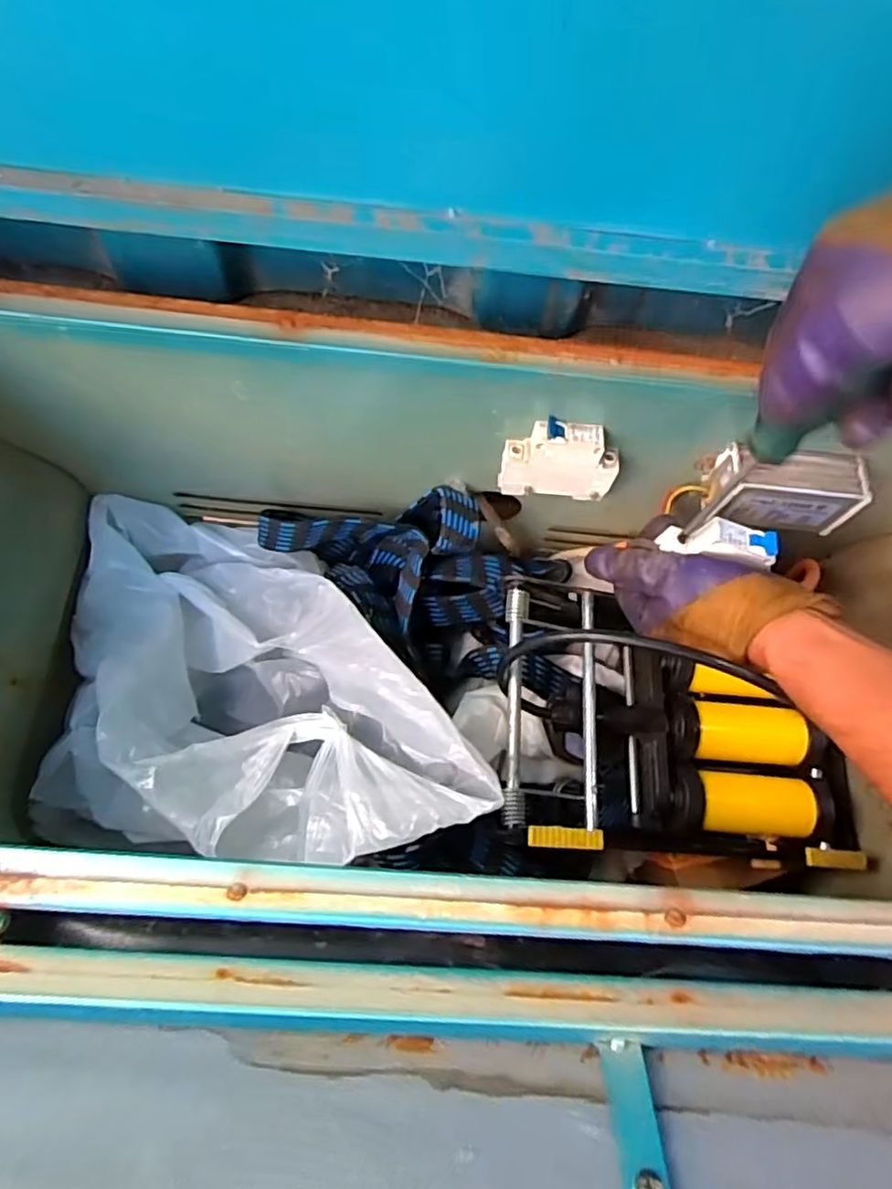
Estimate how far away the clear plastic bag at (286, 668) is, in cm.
48.4
